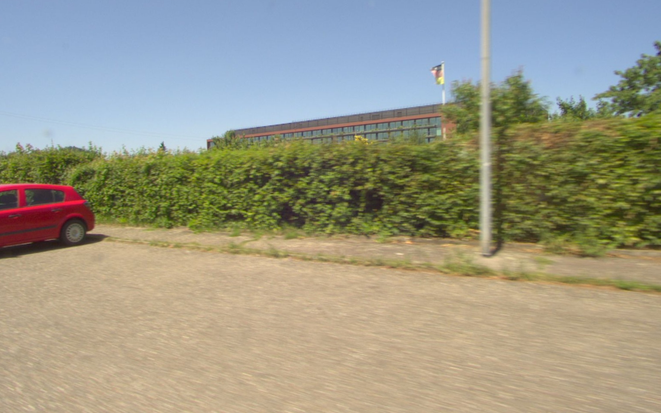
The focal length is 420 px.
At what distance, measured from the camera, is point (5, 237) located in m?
8.37

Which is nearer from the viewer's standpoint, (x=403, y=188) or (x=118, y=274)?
(x=118, y=274)

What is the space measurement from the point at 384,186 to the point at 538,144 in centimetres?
276

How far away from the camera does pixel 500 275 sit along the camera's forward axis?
5.96 m

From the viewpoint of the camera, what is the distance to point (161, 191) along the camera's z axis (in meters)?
11.6

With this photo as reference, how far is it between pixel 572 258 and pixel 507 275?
1616 mm

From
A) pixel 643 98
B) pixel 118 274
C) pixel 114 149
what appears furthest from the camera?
pixel 114 149

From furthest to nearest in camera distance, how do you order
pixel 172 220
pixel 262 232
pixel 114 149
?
pixel 114 149
pixel 172 220
pixel 262 232

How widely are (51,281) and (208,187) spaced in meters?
4.66

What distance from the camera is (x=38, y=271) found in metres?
6.98

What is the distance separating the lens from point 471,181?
7672 millimetres

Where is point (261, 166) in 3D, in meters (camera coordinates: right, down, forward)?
(-1.61, -0.90, 9.75)

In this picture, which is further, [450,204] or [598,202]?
[450,204]

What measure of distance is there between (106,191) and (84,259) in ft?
18.3

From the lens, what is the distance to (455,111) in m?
9.83

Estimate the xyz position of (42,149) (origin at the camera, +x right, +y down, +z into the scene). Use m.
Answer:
(-9.76, -1.88, 13.82)

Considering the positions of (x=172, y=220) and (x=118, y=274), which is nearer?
(x=118, y=274)

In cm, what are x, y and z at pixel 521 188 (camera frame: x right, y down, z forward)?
(317, -30, 722)

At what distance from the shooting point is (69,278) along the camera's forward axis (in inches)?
254

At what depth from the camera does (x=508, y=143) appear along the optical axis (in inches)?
299

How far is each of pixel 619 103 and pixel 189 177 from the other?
15.4 meters

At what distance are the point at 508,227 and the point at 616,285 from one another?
7.27ft

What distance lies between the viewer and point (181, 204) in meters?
11.2
